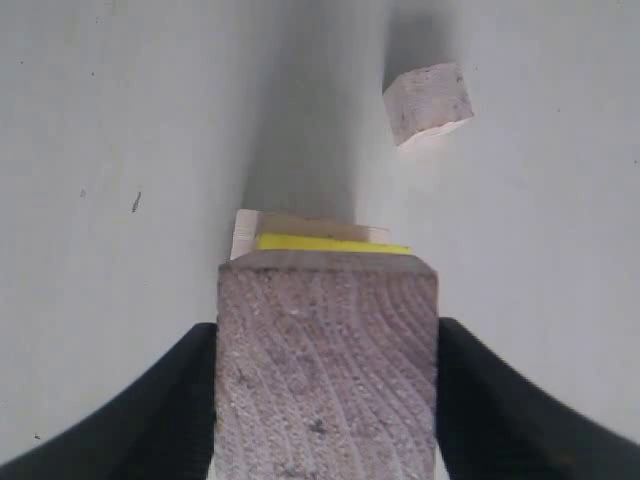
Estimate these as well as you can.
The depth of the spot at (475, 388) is 9.1 centimeters.
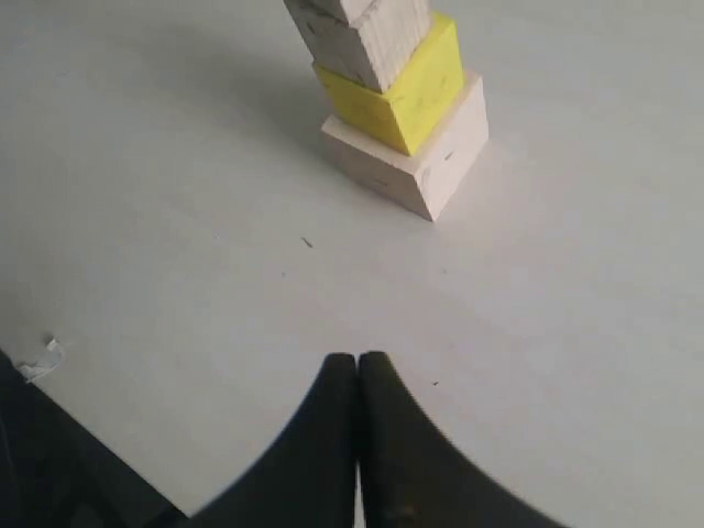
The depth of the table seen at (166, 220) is 50.0 centimeters.
